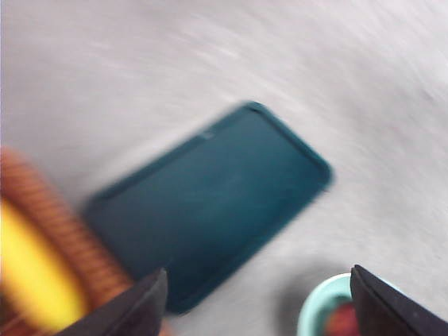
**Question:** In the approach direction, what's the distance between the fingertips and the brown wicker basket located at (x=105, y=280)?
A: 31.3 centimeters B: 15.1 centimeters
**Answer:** B

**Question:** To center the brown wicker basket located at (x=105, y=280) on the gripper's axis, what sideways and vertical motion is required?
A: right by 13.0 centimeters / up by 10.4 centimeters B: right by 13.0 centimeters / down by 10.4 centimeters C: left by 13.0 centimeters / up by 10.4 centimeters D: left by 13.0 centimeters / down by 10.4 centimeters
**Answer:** D

